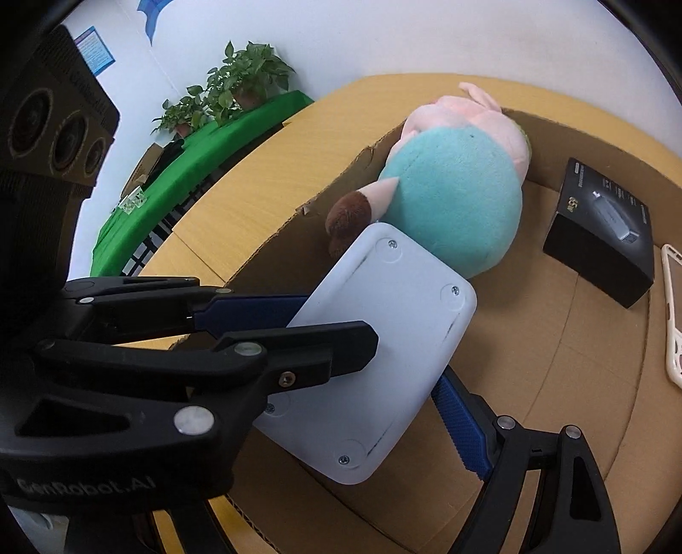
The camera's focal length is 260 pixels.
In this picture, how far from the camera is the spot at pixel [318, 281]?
Roughly 18.6 cm from the viewpoint.
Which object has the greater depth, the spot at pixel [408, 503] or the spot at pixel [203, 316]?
The spot at pixel [408, 503], it's more distant.
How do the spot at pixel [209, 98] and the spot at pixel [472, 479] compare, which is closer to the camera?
The spot at pixel [472, 479], it seems.
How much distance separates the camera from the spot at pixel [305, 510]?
Depth: 10.9 cm.
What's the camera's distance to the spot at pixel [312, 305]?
It's about 10.5 cm away.
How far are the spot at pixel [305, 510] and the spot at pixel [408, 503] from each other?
About 5.9 cm.
